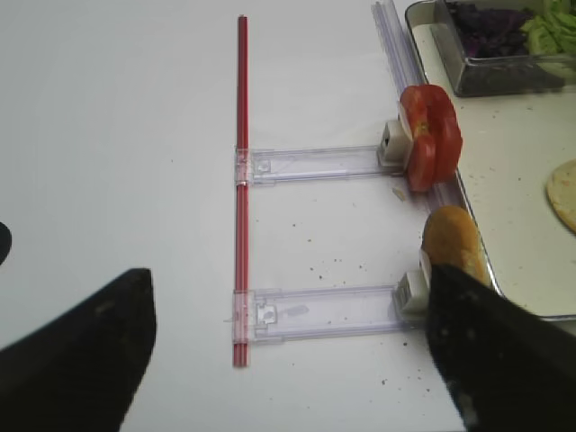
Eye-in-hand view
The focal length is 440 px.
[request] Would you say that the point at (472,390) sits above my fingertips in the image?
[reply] no
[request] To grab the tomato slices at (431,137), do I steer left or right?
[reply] right
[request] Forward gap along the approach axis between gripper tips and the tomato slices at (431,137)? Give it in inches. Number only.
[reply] 9.0
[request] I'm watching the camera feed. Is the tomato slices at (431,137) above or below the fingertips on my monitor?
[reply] above
